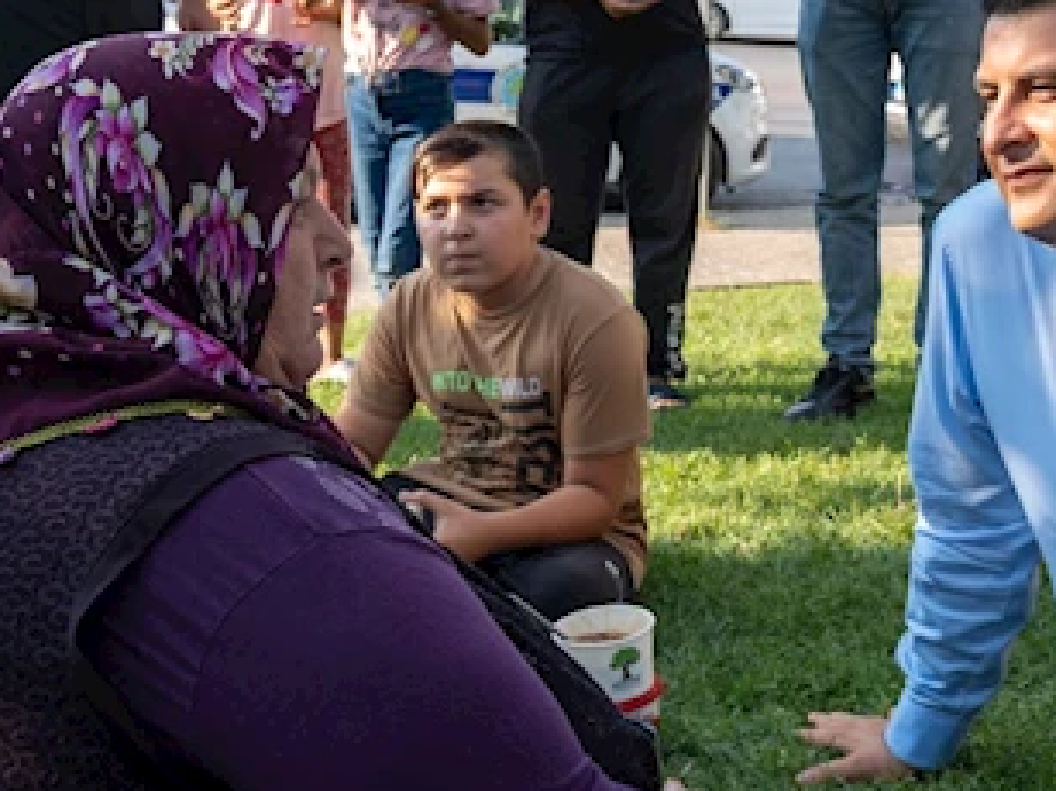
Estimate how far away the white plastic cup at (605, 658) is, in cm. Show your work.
Edge pixels: (632, 603), (633, 719)
True span: about 17.5 cm
Span in pixels = sqrt((633 - 632)^2 + (719 - 603)^2) = 116 px
Focal length: about 2080 px
Distance = focal length * true span / span in pixels = 2080 * 17.5 / 116 = 313.8 cm
